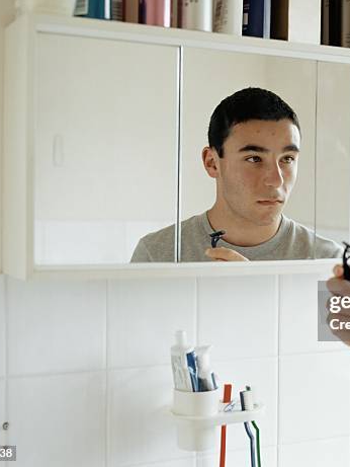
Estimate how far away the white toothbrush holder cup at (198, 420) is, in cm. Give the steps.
Endpoints: (196, 392), (196, 451)
Real size ≈ 10.0 cm
Apparent size = 451 − 392 = 59 px
Focal length ≈ 780 px
Distance = focal length × real size ÷ apparent size = 780 × 10.0 ÷ 59 = 132.2 cm
